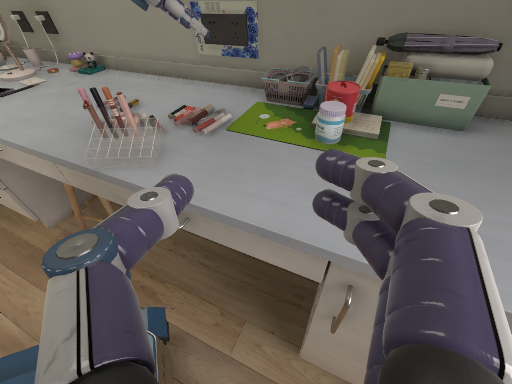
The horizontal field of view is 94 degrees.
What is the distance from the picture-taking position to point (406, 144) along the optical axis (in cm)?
56.2

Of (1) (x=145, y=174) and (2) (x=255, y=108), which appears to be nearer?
(1) (x=145, y=174)

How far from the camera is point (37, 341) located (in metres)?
0.972

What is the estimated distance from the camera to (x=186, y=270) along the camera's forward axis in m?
1.179

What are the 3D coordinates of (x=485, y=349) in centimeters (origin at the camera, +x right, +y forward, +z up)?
(3.5, 3.7, -2.4)

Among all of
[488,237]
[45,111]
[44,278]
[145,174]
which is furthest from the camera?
[44,278]

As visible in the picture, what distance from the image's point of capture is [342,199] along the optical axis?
0.392 feet

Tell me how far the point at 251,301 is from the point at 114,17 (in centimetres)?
131.5

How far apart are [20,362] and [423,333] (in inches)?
45.62

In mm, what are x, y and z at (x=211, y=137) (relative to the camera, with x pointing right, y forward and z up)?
(-116, 621, 143)

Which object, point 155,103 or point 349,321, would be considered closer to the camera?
point 349,321

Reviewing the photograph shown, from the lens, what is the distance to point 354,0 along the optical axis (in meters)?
0.619

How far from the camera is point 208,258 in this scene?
122.4 centimetres

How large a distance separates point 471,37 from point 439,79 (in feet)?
0.299

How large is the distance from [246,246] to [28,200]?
4.710 feet

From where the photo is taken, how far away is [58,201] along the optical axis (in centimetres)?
141.5

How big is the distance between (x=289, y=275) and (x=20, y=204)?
1.446 meters

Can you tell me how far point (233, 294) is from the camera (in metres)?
1.082

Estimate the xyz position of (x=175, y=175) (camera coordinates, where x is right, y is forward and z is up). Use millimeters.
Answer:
(-42, 125, 9)

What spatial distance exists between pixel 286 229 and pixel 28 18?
1.674m

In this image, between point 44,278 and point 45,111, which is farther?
point 44,278

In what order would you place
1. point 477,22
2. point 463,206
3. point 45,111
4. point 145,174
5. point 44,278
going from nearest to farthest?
1. point 463,206
2. point 145,174
3. point 477,22
4. point 45,111
5. point 44,278

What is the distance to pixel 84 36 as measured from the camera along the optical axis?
108.7 centimetres
